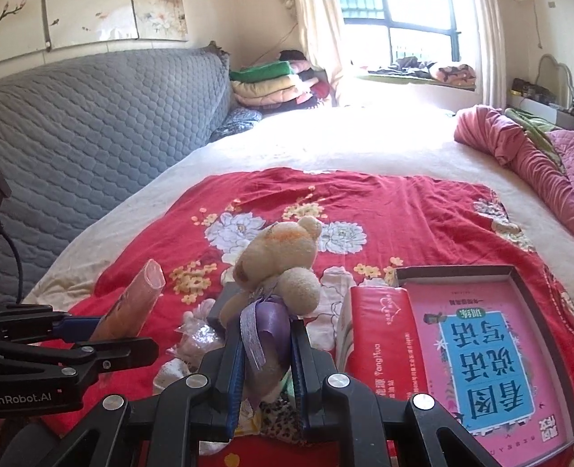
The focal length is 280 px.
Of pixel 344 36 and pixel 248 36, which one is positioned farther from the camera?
pixel 248 36

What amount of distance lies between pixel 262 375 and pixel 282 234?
7.0 centimetres

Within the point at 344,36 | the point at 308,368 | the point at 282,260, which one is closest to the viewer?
the point at 308,368

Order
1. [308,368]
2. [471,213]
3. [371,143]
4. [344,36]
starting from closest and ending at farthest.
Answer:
[308,368]
[471,213]
[371,143]
[344,36]

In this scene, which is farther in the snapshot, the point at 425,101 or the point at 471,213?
the point at 425,101

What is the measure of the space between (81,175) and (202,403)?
864mm

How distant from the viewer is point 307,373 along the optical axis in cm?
7.7

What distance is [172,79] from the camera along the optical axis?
3.686 feet

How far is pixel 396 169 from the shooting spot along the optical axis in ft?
2.516

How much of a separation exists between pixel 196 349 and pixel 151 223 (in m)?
0.437

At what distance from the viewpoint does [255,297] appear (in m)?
0.131

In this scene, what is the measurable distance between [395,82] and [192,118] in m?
2.235

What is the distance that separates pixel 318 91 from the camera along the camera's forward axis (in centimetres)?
219.6

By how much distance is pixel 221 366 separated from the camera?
81 millimetres

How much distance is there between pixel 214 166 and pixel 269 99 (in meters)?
1.116

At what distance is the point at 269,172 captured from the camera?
0.741 metres

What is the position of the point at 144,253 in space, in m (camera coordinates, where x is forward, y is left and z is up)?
(0.509, 0.289, -0.037)

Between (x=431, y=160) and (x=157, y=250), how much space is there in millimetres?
853

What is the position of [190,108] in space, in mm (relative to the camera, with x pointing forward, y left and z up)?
(1251, 478, 647)

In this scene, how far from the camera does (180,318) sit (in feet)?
1.211

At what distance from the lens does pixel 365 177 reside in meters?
0.699

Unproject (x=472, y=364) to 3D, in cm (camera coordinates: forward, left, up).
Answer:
(25.1, -22.9, -15.0)

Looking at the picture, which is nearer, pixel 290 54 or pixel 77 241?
pixel 77 241
